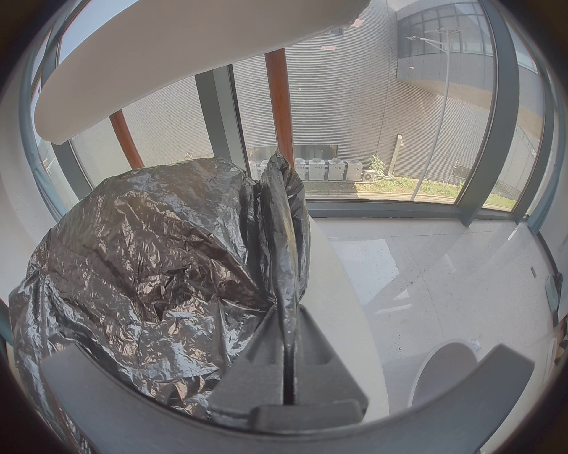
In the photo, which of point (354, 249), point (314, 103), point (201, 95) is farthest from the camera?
point (354, 249)

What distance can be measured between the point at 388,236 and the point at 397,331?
1.579ft

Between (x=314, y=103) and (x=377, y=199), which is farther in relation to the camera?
(x=377, y=199)

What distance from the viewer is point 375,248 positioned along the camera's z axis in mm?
673

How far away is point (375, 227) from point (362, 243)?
162mm

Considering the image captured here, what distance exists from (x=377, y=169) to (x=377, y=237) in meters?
0.348

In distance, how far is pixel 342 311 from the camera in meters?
0.477

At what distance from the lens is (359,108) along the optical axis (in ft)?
1.653

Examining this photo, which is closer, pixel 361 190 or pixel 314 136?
pixel 314 136

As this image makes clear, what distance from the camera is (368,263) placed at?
61.5cm

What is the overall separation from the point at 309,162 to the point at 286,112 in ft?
1.660

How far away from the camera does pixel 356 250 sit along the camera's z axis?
2.206 ft

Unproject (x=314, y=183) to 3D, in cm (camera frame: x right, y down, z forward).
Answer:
(15.5, -22.3, 74.7)

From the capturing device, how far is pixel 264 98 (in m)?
0.486

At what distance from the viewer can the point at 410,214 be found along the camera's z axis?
758mm

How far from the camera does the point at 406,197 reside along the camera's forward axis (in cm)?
76.3

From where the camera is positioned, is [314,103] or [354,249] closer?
[314,103]

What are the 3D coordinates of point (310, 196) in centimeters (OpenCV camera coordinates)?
(14.3, -16.7, 80.0)

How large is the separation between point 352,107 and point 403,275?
0.753 m

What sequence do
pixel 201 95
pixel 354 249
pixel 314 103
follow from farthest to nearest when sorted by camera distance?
pixel 354 249, pixel 314 103, pixel 201 95

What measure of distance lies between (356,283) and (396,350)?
0.294m

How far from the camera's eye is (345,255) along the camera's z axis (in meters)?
0.658

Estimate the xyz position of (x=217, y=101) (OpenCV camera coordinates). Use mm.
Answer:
(-199, -382, 360)
